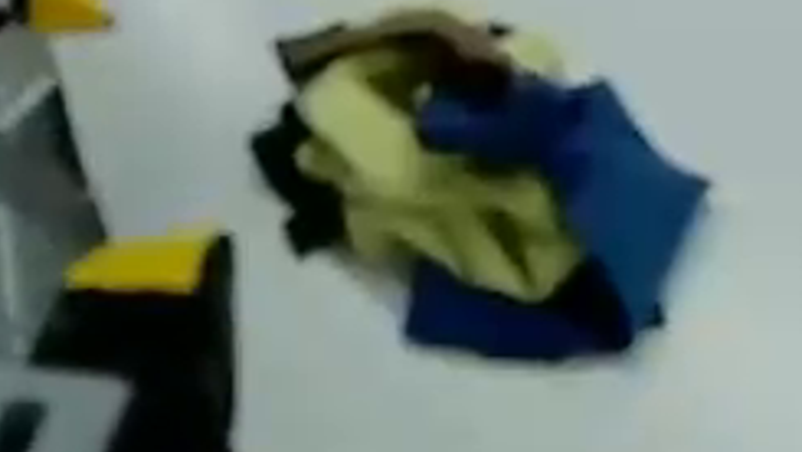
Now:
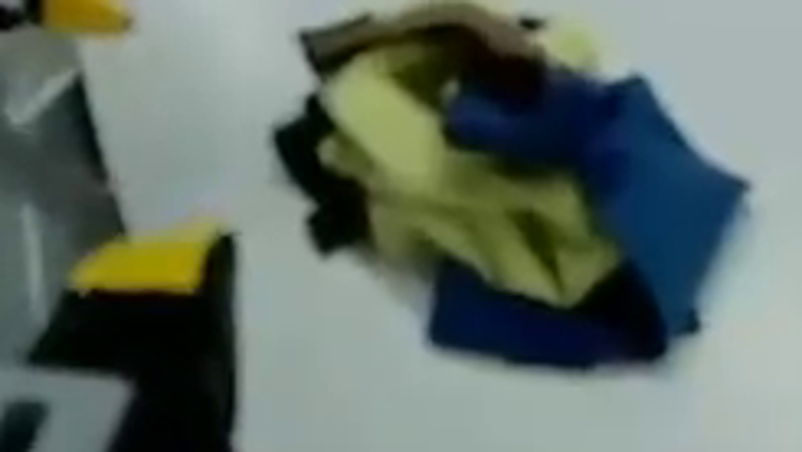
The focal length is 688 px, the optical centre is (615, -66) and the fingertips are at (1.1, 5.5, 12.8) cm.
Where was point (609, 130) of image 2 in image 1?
[574, 132]
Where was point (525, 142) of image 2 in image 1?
[493, 143]
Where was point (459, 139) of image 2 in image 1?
[432, 141]
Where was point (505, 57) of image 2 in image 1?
[473, 62]
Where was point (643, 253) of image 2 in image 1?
[607, 249]
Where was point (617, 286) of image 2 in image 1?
[582, 281]
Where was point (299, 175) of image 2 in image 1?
[275, 180]
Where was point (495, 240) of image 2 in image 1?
[466, 239]
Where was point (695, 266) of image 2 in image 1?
[659, 262]
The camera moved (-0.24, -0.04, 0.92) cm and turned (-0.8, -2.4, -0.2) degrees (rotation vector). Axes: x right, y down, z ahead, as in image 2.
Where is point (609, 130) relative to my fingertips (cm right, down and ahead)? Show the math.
Match in image 1: (574, 132)
Lens distortion: small
With the camera's turn undone = (574, 132) rotated by (0.8, 2.4, 0.2) degrees = (602, 121)
Shift in y = 121 − 130 = -9 px, too small to triangulate
Depth ≈ 22.8 cm
Right of the camera ≈ -0.2 cm
Down from the camera ≈ 6.7 cm
Offset = (right, down, depth) − fingertips = (-0.2, 6.7, 22.8) − (1.1, 5.5, 12.8) = (-1.3, 1.2, 10.0) cm
Would closing now pinch that exact spot? no
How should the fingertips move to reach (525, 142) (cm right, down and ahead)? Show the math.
Match in image 1: (493, 143)
Lens distortion: too large to triangulate
Depth ≈ 21.7 cm
Right of the camera ≈ -3.0 cm
Down from the camera ≈ 6.8 cm
Offset = (right, down, depth) − fingertips = (-3.0, 6.8, 21.7) − (1.1, 5.5, 12.8) = (-4.1, 1.3, 8.9) cm
Would closing now pinch that exact spot? no
